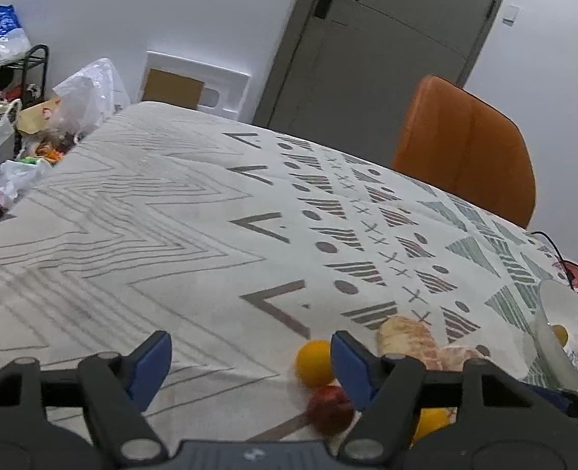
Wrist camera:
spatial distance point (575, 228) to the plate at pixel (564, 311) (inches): 33.4
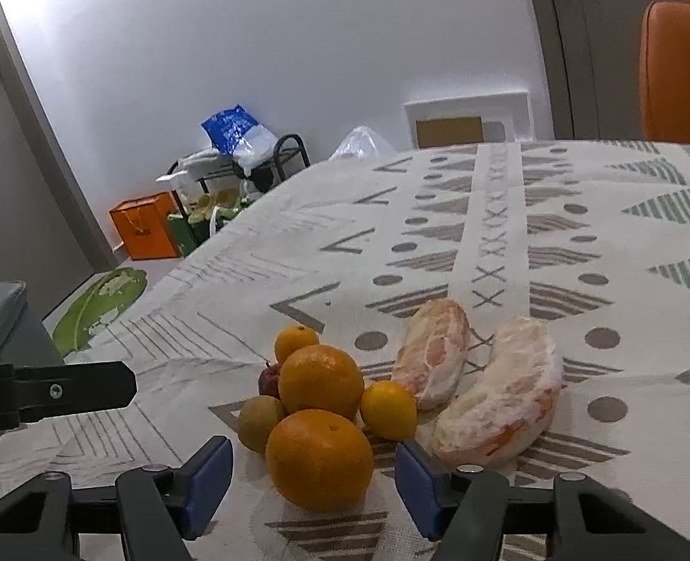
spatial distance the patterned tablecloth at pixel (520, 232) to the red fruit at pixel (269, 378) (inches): 7.7
